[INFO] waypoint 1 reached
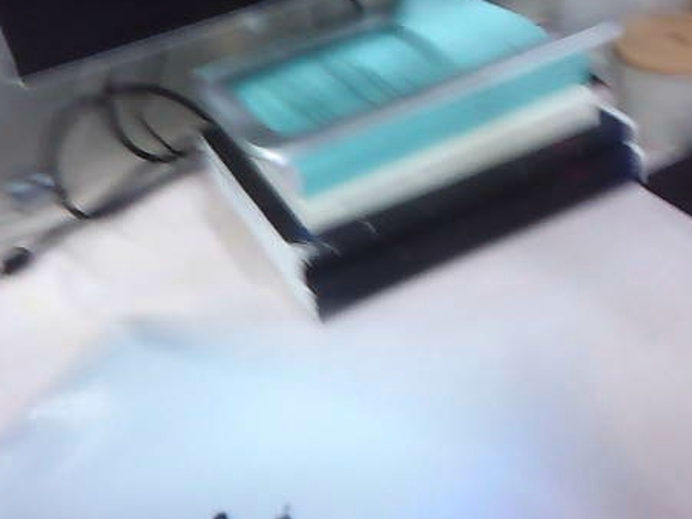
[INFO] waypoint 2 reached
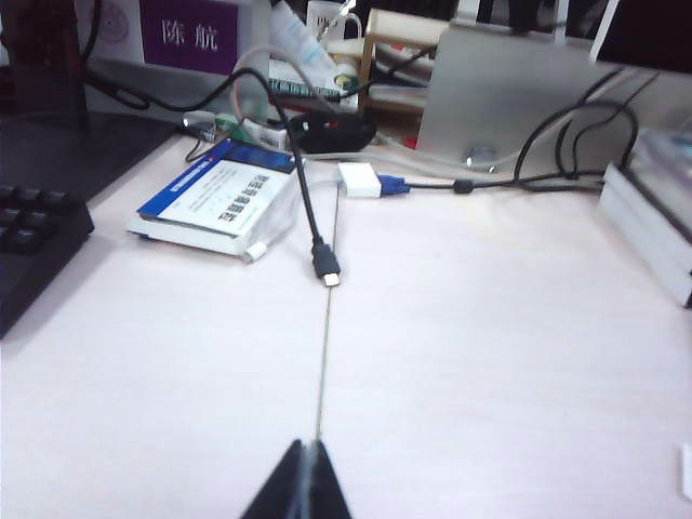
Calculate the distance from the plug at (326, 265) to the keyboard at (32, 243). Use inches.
8.3

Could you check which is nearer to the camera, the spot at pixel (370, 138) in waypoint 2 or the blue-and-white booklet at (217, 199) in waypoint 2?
blue-and-white booklet at (217, 199) in waypoint 2

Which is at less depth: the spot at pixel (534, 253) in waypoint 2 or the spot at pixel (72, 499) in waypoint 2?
spot at pixel (72, 499) in waypoint 2

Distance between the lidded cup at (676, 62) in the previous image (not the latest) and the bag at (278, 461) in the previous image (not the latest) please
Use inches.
16.8

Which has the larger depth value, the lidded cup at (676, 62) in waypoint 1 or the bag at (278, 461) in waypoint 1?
lidded cup

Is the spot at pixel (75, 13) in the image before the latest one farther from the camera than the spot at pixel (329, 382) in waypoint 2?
Yes.

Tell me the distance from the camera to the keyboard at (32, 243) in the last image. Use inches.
13.6

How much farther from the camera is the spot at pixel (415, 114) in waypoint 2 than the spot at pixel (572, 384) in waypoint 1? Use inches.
10.4

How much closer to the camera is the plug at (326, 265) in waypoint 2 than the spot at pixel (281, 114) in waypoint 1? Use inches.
4.0

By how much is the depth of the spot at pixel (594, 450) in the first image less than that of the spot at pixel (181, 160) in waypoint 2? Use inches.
6.6

